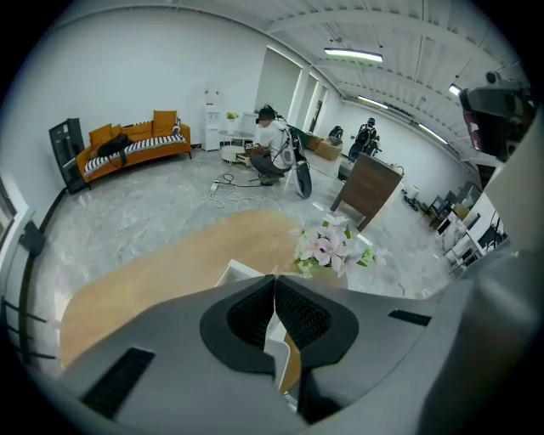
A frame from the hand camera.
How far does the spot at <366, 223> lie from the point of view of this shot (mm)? That's 1286 millimeters.
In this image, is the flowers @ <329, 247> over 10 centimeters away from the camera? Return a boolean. true
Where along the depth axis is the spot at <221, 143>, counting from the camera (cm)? The spot at <221, 143> sits about 255.2 centimeters away.
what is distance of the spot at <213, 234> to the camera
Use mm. 417 millimeters, roughly.
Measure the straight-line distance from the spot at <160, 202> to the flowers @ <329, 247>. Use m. They're about 1.480 meters apart.
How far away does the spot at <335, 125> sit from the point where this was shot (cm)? Roughly 524.6 centimeters from the viewpoint.
